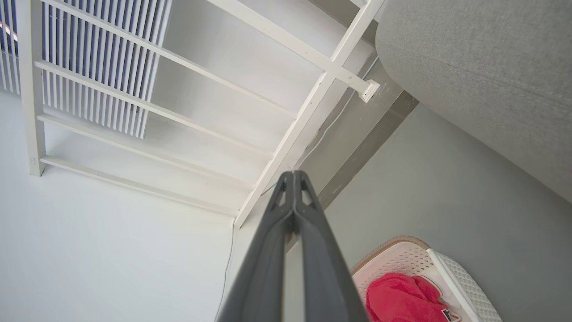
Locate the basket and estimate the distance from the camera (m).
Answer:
[401, 257], 0.421 m

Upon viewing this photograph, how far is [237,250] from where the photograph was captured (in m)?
1.097

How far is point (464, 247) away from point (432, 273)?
86 mm

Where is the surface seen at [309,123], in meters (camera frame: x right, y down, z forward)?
(0.118, -0.174, 1.032)

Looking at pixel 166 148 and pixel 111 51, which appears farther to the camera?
pixel 166 148

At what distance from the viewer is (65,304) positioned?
2.646 ft

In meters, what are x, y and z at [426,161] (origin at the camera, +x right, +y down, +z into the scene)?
(0.366, 0.001, 0.562)

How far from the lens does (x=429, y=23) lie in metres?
0.259

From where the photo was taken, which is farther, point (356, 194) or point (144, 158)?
point (144, 158)

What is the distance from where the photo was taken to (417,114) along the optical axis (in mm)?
639

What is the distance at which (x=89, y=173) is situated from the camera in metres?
0.888

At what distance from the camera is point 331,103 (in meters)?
0.985

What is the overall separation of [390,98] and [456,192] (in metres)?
0.325

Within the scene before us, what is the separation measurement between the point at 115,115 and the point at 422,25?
964 millimetres

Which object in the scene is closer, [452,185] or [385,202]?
[452,185]

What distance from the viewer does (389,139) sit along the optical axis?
70.7 cm

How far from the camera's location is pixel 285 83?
3.161 feet

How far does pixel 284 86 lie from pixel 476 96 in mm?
828
